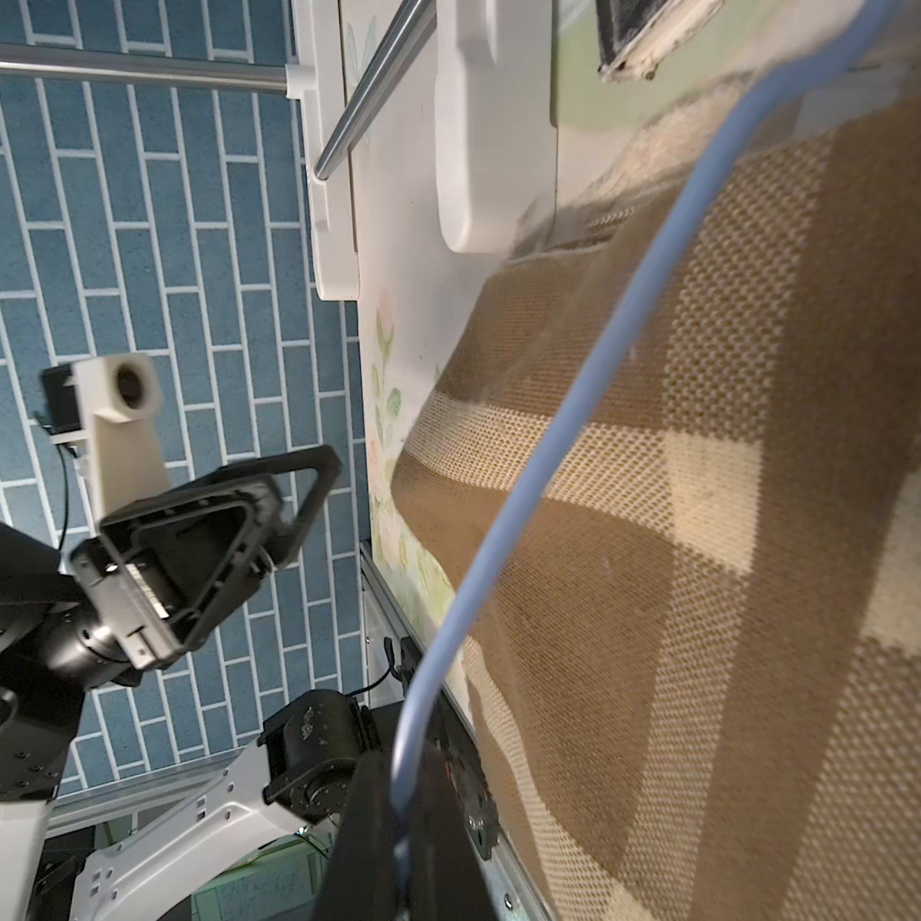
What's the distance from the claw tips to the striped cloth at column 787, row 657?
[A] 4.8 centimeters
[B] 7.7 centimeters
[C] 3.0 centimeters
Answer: [B] 7.7 centimeters
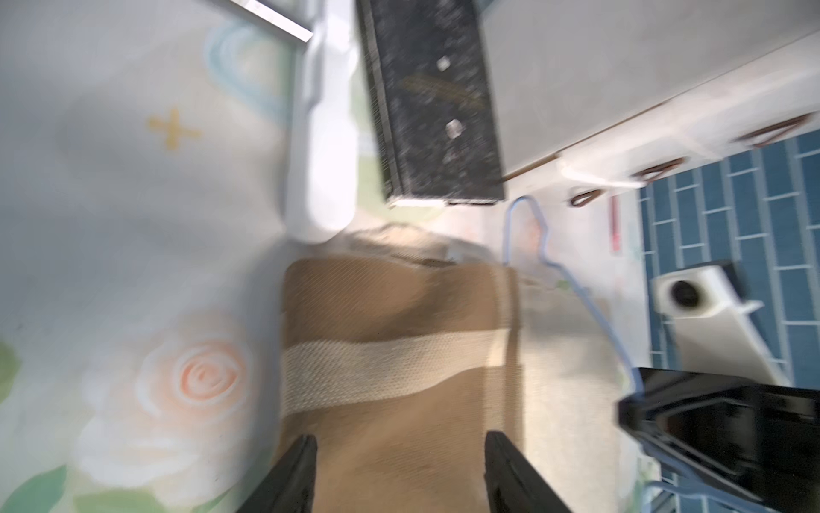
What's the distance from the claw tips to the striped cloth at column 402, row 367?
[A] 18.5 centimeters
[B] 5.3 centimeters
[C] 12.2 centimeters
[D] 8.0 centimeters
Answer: [D] 8.0 centimeters
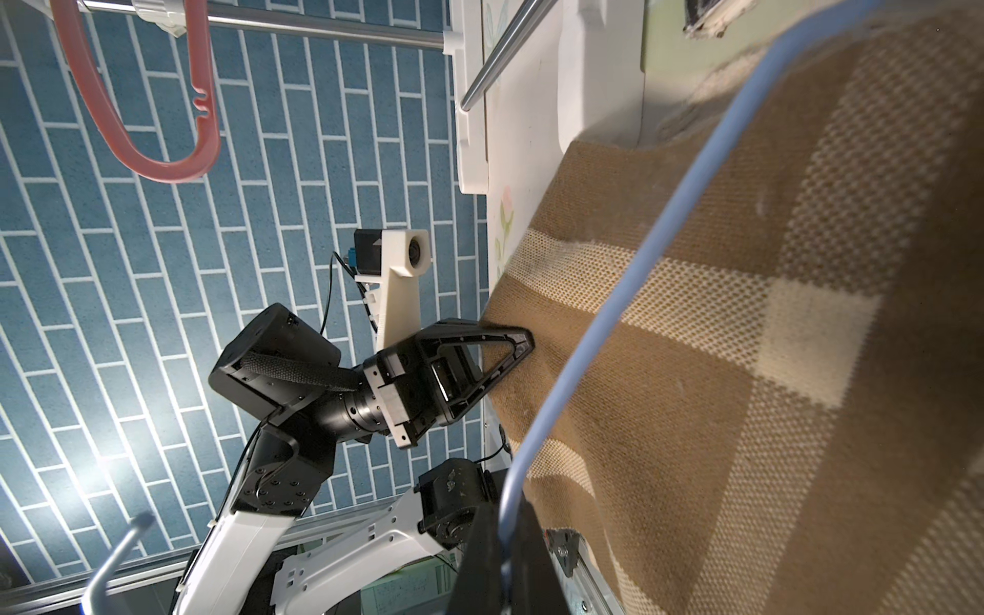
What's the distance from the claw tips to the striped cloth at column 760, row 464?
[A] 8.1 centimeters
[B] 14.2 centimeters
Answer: [A] 8.1 centimeters
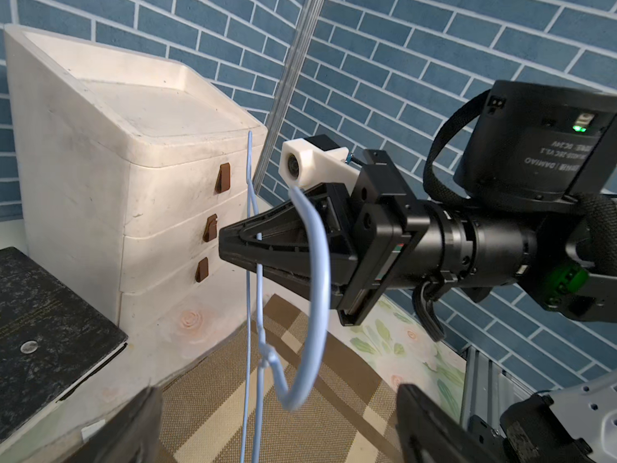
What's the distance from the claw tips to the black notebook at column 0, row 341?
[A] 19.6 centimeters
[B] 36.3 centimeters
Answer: [B] 36.3 centimeters
